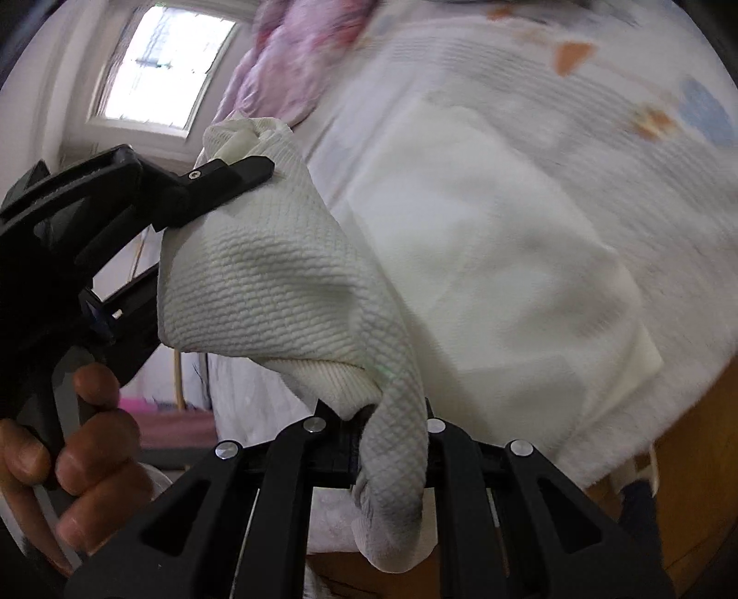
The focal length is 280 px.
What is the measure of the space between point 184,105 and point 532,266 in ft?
12.116

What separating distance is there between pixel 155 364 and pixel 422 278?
2267 millimetres

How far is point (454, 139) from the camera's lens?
25.5 cm

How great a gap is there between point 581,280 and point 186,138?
3610 millimetres

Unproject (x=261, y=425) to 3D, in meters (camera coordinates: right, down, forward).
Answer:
(-0.230, 0.272, 0.551)

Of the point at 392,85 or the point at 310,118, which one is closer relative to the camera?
the point at 392,85

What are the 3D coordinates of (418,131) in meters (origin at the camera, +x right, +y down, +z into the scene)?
(0.062, -0.205, 0.297)

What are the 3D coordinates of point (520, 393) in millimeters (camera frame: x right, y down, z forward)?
(106, 64, 169)

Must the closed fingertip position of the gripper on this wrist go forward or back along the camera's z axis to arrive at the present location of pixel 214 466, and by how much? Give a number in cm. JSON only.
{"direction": "back", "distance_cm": 7.1}

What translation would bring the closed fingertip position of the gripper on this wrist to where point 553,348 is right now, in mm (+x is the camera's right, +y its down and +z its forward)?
(128, -3, 35)

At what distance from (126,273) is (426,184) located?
10.348 ft

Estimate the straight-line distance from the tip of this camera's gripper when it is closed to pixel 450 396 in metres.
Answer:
0.101

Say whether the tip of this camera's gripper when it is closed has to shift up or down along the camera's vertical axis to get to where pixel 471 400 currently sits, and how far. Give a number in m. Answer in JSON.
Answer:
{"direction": "down", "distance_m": 0.036}

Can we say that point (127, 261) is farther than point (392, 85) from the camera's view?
Yes

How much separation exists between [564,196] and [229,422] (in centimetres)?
96.2

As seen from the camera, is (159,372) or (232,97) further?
(159,372)

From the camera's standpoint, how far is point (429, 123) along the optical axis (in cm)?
28.2

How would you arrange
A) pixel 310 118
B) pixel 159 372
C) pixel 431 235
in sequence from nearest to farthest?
1. pixel 431 235
2. pixel 310 118
3. pixel 159 372

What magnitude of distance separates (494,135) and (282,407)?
519 millimetres

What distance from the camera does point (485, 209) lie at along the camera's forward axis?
0.728 ft

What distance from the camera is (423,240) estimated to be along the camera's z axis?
26.8 cm

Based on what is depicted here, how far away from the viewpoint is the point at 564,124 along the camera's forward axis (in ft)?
0.532

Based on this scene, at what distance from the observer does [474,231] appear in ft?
0.735

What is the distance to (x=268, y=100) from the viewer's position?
601 mm

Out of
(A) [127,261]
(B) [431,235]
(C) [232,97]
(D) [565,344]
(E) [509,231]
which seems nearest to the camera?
(D) [565,344]

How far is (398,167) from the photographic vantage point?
0.318m

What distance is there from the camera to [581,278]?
0.152 m
